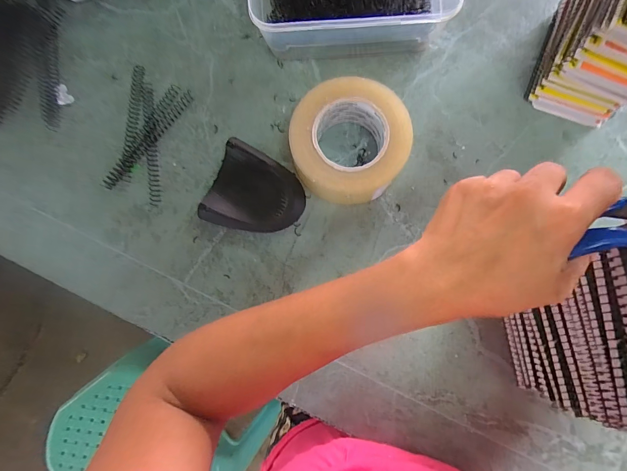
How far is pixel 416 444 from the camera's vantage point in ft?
1.168

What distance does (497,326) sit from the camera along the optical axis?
37.2 centimetres

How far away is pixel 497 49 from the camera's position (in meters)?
0.419

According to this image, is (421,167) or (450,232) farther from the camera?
(421,167)

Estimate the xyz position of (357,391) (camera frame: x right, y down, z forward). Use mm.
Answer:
(49, 173, 366)

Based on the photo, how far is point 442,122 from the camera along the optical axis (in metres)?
0.407

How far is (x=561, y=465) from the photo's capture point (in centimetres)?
35.2

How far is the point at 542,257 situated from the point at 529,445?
1.013ft

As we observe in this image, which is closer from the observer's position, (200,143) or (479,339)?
(479,339)

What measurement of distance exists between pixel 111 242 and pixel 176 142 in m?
0.147

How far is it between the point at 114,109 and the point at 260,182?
23.0cm

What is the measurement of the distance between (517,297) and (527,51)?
1.288 feet

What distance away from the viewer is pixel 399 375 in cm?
36.7

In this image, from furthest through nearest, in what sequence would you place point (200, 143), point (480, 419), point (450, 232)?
point (200, 143)
point (480, 419)
point (450, 232)

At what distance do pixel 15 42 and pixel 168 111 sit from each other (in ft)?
0.858

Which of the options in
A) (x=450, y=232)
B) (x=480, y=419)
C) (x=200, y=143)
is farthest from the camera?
(x=200, y=143)

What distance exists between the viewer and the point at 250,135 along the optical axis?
1.357ft

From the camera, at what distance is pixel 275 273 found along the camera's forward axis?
0.387m

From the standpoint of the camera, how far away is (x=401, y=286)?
0.620 feet

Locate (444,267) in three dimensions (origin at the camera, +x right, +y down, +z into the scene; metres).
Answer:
(0.072, 0.018, 0.183)

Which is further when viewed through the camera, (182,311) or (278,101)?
(278,101)

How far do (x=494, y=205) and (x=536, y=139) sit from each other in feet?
0.976

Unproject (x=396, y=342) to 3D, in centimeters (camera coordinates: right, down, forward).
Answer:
(9.2, 11.8, 36.7)
